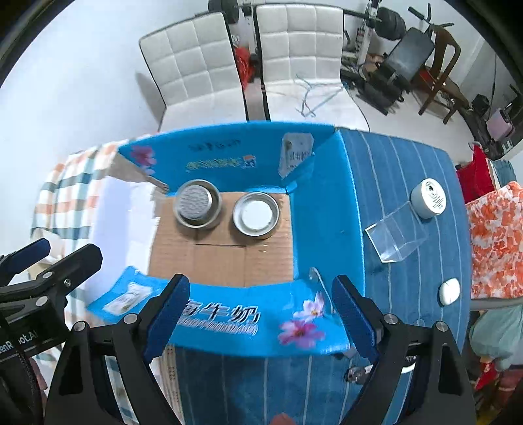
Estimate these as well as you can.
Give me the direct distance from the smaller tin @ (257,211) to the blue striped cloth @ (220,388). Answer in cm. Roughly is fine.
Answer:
approx 29 cm
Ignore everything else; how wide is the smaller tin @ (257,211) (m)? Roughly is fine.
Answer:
Something like 0.06 m.
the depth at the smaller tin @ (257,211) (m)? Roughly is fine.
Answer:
It's about 0.28 m away.
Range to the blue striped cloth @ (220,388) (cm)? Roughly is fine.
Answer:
Close to 24 cm.
